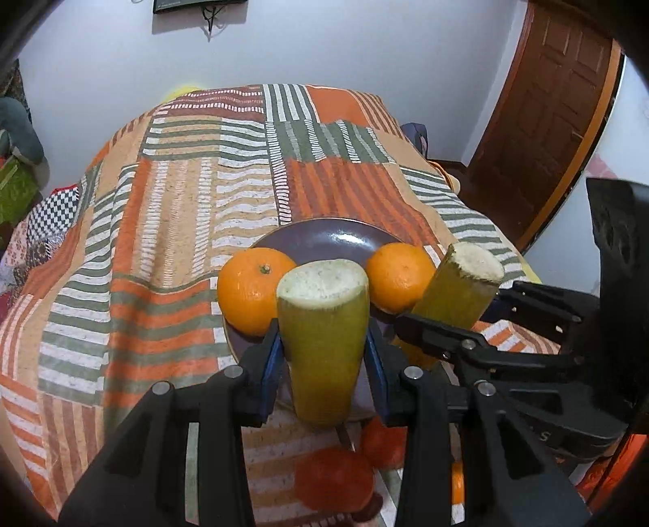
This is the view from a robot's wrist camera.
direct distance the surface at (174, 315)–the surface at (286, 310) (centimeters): 16.2
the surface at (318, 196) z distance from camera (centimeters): 30.2
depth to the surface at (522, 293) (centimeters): 13.2
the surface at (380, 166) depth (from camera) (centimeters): 38.1
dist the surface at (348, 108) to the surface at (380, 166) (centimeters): 19.3
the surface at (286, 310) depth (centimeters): 8.6
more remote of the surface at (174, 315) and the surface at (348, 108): surface at (348, 108)
